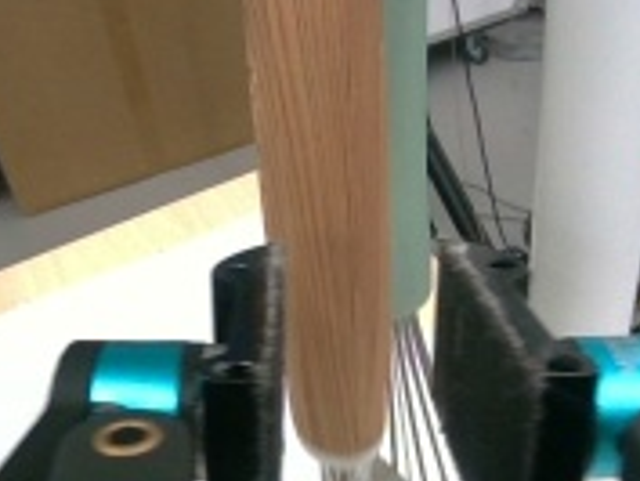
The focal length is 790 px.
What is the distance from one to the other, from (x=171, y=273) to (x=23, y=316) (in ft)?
0.438

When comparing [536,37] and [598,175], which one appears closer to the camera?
[598,175]

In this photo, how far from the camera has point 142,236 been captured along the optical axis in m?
0.766

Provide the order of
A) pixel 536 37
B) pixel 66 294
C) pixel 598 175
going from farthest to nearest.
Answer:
1. pixel 536 37
2. pixel 66 294
3. pixel 598 175

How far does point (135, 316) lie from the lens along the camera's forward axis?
25.69 inches

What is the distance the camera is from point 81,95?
1961 millimetres

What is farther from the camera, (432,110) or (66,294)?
(432,110)

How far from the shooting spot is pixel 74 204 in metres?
2.065

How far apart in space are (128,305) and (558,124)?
57.6 cm

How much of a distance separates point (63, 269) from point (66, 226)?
4.286 feet

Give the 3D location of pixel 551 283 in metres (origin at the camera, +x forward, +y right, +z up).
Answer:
(0.151, 0.043, -0.008)

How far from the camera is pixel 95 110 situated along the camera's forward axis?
1.998 m

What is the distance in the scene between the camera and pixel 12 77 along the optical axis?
187.3 centimetres

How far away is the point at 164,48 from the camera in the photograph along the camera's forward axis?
2.005m

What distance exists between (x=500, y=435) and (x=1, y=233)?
6.832ft

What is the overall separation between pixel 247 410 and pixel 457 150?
2.113 meters

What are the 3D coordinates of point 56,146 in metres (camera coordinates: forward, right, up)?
(1.994, -0.677, 0.239)

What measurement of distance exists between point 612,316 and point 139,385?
4.10 inches

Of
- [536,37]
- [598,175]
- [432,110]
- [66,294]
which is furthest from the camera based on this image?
[536,37]

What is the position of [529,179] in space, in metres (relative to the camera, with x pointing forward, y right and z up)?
(1.975, 0.513, 0.149)

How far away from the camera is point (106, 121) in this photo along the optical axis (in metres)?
2.024

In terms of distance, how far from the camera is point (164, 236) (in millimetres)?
763
